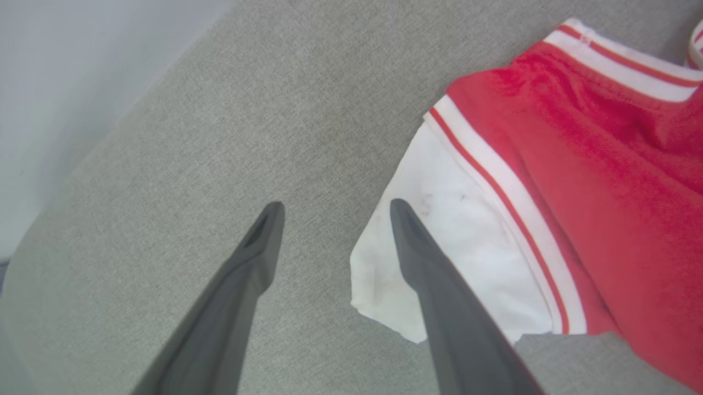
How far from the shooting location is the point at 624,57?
0.144 meters

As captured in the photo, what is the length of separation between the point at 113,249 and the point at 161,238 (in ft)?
0.160

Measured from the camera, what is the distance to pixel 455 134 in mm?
164

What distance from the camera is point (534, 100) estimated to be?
0.150 meters

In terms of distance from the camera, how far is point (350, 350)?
182 mm

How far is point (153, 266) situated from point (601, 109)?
31.7 centimetres

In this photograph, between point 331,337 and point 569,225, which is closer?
point 569,225

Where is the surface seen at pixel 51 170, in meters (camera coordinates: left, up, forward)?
(0.265, 0.017, 0.225)

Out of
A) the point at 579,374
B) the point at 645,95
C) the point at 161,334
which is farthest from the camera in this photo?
the point at 161,334

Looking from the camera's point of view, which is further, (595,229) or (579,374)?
(579,374)

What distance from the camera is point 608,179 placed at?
0.139 metres

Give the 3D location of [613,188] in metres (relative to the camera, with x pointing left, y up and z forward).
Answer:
(-0.143, 0.000, 0.138)

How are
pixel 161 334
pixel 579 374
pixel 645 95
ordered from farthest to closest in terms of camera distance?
pixel 161 334 → pixel 579 374 → pixel 645 95

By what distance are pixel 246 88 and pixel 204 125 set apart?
0.042 m

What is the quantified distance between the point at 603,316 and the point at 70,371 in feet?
1.393

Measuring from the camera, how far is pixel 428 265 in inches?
2.94

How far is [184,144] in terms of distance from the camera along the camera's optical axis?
19.9 centimetres

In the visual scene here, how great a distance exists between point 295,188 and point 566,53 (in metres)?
0.185

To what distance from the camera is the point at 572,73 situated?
5.76 inches

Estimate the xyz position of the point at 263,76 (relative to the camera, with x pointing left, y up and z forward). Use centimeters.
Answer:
(6.1, 8.0, 18.9)

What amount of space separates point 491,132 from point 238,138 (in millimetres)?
166

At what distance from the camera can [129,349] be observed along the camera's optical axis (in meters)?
0.212

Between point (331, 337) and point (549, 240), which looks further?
point (331, 337)
